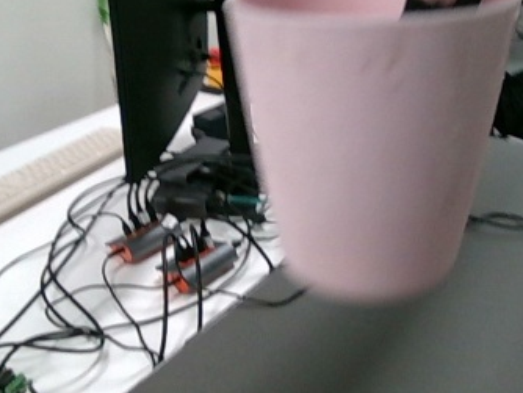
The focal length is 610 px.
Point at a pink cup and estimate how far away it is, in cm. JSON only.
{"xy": [370, 99], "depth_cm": 22.9}
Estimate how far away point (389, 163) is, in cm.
24.5
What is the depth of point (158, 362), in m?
0.684
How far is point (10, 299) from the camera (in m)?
0.789
